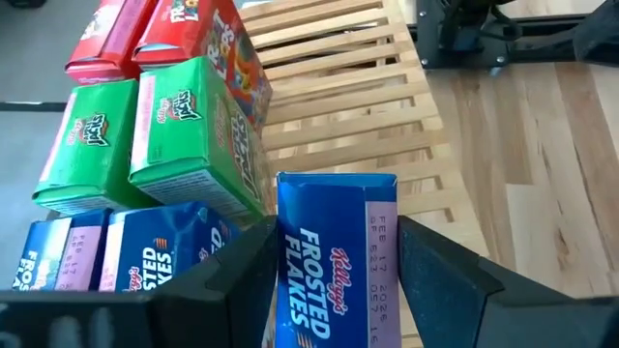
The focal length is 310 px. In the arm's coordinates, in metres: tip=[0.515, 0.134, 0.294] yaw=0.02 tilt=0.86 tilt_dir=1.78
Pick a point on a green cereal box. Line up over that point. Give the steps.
Green cereal box: pixel (198, 159)
Spot straight below the gripper: (340, 231)
Error right in the image ≈ -0.066 m
Error up in the image ≈ 0.041 m
Image right, in the arm's axes = (cos(yaw), sin(yaw)) = (cos(0.02), sin(0.02)) = (1.000, 0.020)
Image up, in the arm's axes = (-sin(yaw), cos(yaw)) = (-0.020, 1.000)
Move = error right × image right + error up × image up = -0.066 × (1.000, 0.020) + 0.041 × (-0.020, 1.000) = (-0.067, 0.040) m
New position = tip + move = (0.515, 0.134) + (-0.067, 0.040) = (0.448, 0.174) m
Distance to move = √((-0.067)² + 0.040²) = 0.078 m
Lined up to begin with (within 0.02 m)? 0.078 ≥ 0.02, so no
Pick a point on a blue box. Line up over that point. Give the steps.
Blue box: pixel (162, 237)
Spot straight below the gripper: (340, 231)
Error right in the image ≈ -0.073 m
Error up in the image ≈ 0.003 m
Image right, in the arm's axes = (cos(yaw), sin(yaw)) = (cos(0.02), sin(0.02)) = (1.000, 0.020)
Image up, in the arm's axes = (-sin(yaw), cos(yaw)) = (-0.020, 1.000)
Move = error right × image right + error up × image up = -0.073 × (1.000, 0.020) + 0.003 × (-0.020, 1.000) = (-0.073, 0.002) m
New position = tip + move = (0.515, 0.134) + (-0.073, 0.002) = (0.442, 0.136) m
Distance to move = √((-0.073)² + 0.002²) = 0.073 m
Lined up to begin with (within 0.02 m)? 0.073 ≥ 0.02, so no
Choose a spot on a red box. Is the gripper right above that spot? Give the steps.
Red box: pixel (196, 28)
Spot straight below the gripper: (340, 231)
Error right in the image ≈ -0.082 m
Error up in the image ≈ 0.134 m
Image right, in the arm's axes = (cos(yaw), sin(yaw)) = (cos(0.02), sin(0.02)) = (1.000, 0.020)
Image up, in the arm's axes = (-sin(yaw), cos(yaw)) = (-0.020, 1.000)
Move = error right × image right + error up × image up = -0.082 × (1.000, 0.020) + 0.134 × (-0.020, 1.000) = (-0.085, 0.132) m
New position = tip + move = (0.515, 0.134) + (-0.085, 0.132) = (0.430, 0.266) m
Distance to move = √((-0.085)² + 0.132²) = 0.157 m
Lined up (within 0.02 m)? 0.157 ≥ 0.02, so no
